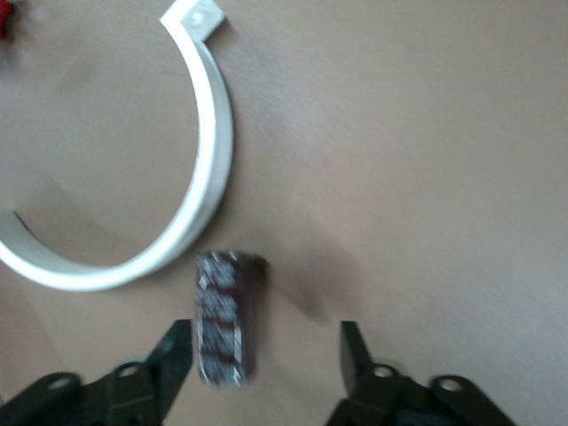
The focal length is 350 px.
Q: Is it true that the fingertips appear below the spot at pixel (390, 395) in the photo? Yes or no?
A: No.
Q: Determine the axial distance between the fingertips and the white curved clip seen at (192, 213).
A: Depth-wise, along the approach, the white curved clip seen at (192, 213) lies in front of the fingers by 1.2 cm.
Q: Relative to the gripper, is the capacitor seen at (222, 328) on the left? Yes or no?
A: Yes
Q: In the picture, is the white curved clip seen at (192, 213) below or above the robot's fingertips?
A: The white curved clip seen at (192, 213) appears above the robot's fingertips in the picture.
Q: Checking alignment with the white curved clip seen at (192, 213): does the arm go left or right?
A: To line up with the white curved clip seen at (192, 213), the gripper must shift left.
